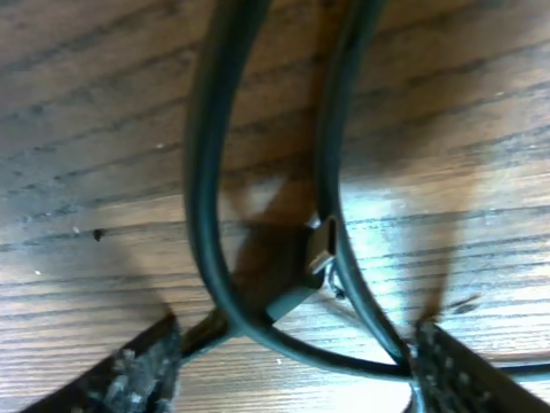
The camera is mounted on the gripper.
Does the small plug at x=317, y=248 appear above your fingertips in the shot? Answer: Yes
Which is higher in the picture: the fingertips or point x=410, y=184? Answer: Point x=410, y=184
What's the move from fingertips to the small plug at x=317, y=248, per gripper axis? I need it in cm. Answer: Right: 0.4 centimeters, then up: 3.4 centimeters, then back: 1.1 centimeters
